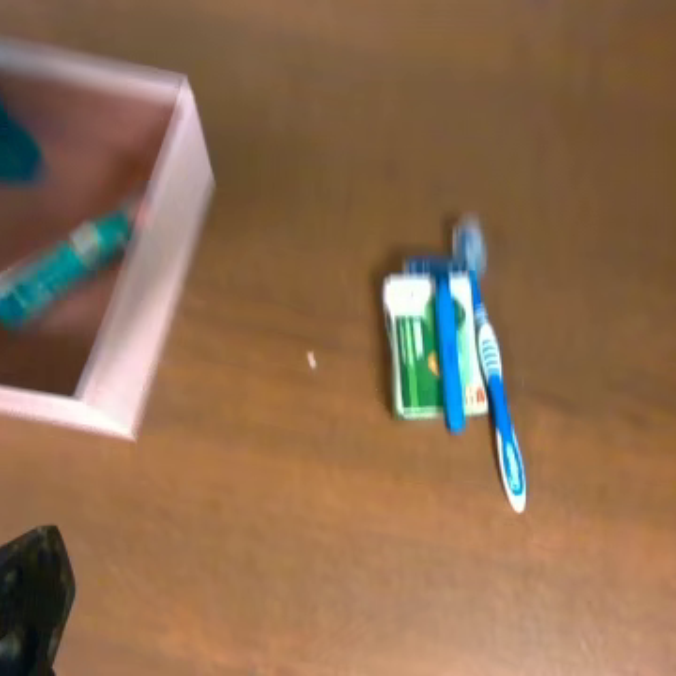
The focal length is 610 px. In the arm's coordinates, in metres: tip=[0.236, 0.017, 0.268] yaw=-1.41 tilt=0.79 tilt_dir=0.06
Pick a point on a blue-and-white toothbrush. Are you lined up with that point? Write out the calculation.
Blue-and-white toothbrush: at (466, 241)
Where the gripper would land if it went straight down: (315, 563)
Gap right in the image ~ 0.093 m
Gap up in the image ~ 0.202 m
Image right, in the arm's axes = (cos(yaw), sin(yaw)) = (cos(-1.41), sin(-1.41)) = (0.160, -0.987)
Image up, in the arm's axes = (-sin(yaw), cos(yaw)) = (0.987, 0.160)
Move = gap right * image right + gap up * image up = 0.093 * (0.160, -0.987) + 0.202 * (0.987, 0.160) = (0.214, -0.059) m
New position = tip + move = (0.236, 0.017) + (0.214, -0.059) = (0.450, -0.042) m
Distance to move = sqrt(0.214**2 + (-0.059)**2) = 0.222 m
Lined up (within 0.02 m)? 0.222 >= 0.02, so no
